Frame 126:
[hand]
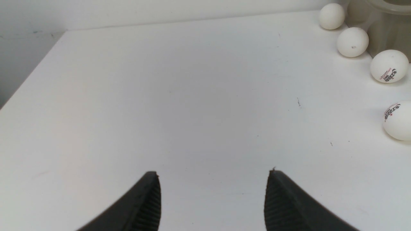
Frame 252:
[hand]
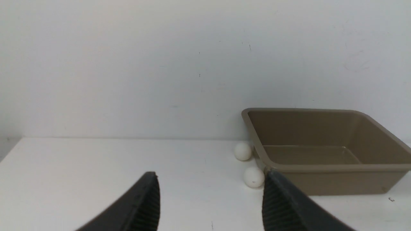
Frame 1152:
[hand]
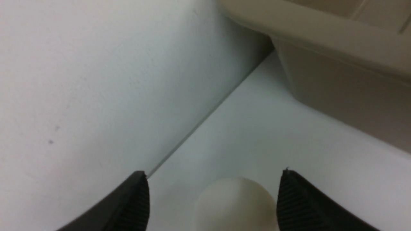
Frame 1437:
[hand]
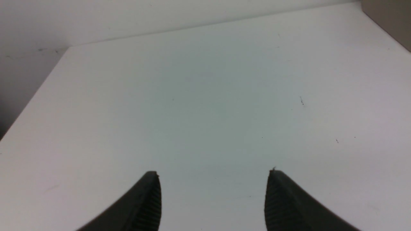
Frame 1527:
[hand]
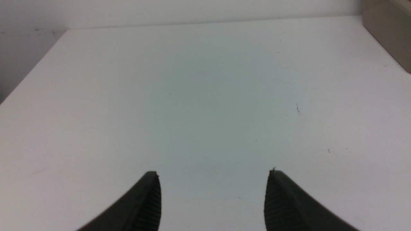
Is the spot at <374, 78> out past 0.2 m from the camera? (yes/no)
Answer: yes
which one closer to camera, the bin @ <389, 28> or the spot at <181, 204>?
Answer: the spot at <181, 204>
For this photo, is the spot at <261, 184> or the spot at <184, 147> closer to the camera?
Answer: the spot at <261, 184>
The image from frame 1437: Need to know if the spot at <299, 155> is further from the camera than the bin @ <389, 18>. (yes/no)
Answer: no
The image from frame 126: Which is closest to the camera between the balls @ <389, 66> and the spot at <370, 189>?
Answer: the spot at <370, 189>
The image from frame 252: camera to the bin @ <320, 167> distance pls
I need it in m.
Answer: 0.491 m
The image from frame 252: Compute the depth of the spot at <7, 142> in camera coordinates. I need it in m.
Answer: 0.679 m
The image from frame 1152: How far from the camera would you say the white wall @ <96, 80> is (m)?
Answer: 0.137 m
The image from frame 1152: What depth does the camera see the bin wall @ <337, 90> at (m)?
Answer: 0.146 m
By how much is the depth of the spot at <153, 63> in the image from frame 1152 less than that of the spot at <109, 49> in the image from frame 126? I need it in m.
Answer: 0.357 m
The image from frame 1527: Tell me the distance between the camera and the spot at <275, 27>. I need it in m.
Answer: 0.532 m
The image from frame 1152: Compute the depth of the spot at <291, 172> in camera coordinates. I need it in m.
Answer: 0.113 m
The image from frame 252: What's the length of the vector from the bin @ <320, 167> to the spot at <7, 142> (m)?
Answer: 0.685 m
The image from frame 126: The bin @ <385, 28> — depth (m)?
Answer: 0.351 m
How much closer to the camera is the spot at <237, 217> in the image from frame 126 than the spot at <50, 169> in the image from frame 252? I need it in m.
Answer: 0.321 m
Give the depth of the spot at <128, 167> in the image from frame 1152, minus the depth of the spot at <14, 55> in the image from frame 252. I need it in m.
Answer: -0.400 m
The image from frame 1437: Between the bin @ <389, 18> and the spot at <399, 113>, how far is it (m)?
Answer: 0.180 m
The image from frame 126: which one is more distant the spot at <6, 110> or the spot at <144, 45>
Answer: the spot at <144, 45>
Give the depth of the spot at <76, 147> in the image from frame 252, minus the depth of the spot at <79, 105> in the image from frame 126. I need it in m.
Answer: 0.244 m
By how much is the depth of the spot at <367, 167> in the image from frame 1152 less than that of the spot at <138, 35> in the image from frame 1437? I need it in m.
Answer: 0.425 m
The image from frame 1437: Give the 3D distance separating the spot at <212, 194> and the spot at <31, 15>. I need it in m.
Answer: 0.532 m
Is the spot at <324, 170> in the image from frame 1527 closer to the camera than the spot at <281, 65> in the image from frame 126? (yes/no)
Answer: yes
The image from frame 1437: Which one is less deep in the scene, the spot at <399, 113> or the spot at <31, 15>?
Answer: the spot at <399, 113>
